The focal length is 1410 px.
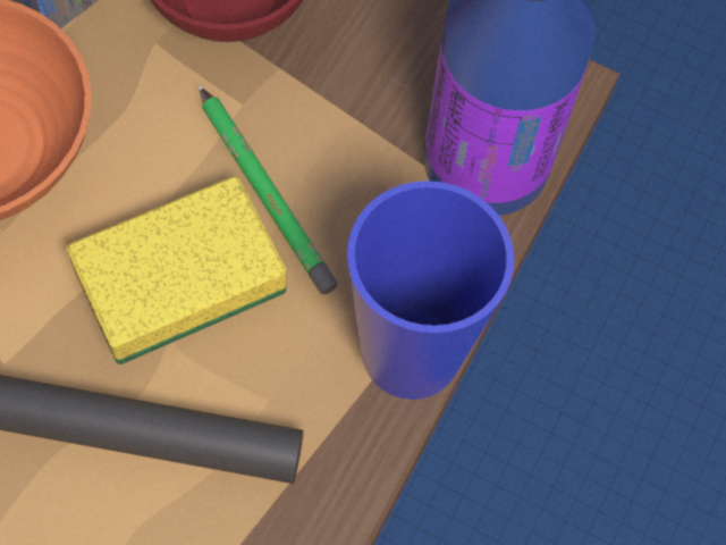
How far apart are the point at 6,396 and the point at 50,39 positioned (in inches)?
7.18

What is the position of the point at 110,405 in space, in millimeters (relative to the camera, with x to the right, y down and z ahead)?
(-113, 60, 630)

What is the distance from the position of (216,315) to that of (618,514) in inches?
39.16

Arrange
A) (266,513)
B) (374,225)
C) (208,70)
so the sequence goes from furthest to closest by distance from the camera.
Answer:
(208,70) > (266,513) > (374,225)

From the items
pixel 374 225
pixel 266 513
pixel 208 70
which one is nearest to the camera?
pixel 374 225

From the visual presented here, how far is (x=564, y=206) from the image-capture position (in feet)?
5.633

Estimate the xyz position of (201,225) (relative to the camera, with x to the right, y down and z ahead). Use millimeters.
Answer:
(-77, -22, 667)

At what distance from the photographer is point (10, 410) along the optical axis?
0.628m

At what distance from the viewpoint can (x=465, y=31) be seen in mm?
596

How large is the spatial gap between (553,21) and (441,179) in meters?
0.134

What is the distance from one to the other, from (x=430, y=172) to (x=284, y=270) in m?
0.097

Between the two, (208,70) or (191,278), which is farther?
(208,70)

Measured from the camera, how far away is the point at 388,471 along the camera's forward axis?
65.0 cm

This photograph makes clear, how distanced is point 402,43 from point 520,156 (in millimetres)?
130

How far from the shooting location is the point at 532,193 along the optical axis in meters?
0.698

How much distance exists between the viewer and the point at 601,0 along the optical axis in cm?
184.5

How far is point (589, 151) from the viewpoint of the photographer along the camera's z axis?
68.89 inches

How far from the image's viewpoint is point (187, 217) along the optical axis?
668mm

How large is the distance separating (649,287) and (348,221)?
3.404ft

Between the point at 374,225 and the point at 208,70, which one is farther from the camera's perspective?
the point at 208,70

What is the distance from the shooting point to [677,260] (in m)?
1.693

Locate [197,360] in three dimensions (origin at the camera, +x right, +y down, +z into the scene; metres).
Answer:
(-0.078, 0.042, 0.667)
